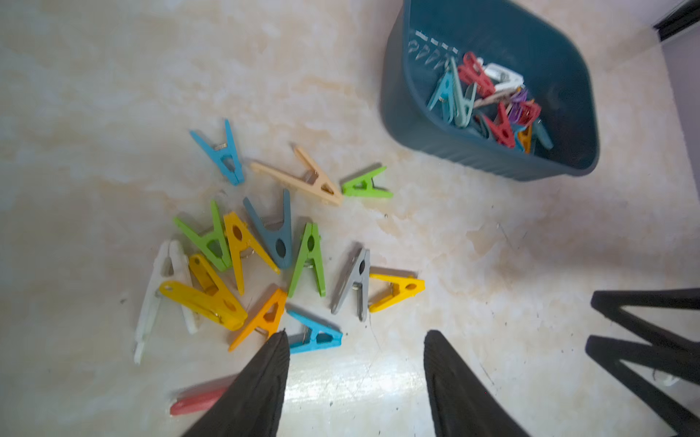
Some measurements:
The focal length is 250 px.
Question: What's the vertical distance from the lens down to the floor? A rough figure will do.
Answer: 208 millimeters.

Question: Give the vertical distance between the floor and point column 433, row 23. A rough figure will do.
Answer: 23 millimeters.

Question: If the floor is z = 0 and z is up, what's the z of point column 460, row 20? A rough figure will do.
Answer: 36 millimeters.

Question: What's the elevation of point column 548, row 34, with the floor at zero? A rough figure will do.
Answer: 60 millimeters.

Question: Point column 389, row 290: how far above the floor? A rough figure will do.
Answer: 0 millimeters.

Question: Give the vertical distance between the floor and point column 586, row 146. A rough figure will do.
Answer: 55 millimeters.

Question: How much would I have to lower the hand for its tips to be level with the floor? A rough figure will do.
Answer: 110 millimeters.

